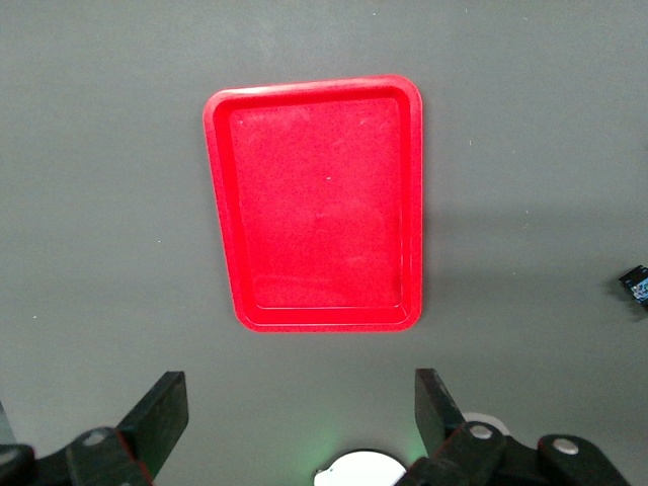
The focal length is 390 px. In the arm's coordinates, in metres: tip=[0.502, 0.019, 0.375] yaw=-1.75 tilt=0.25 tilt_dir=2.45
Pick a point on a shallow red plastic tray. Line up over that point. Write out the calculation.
Shallow red plastic tray: at (316, 161)
Spot straight below the gripper: (353, 209)
Error right in the picture ~ -0.048 m
Error up in the picture ~ 0.063 m
Picture right, in the arm's axes = (cos(yaw), sin(yaw)) = (cos(-1.75), sin(-1.75)) = (-0.178, -0.984)
Picture up, in the arm's axes = (-sin(yaw), cos(yaw)) = (0.984, -0.178)
Move = error right * picture right + error up * picture up = -0.048 * (-0.178, -0.984) + 0.063 * (0.984, -0.178) = (0.071, 0.036) m
Target = tip + move = (0.502, 0.019) + (0.071, 0.036) = (0.573, 0.055) m
Distance to move = sqrt(0.071**2 + 0.036**2) = 0.080 m
Lined up to begin with (within 0.02 m)? 0.080 >= 0.02, so no
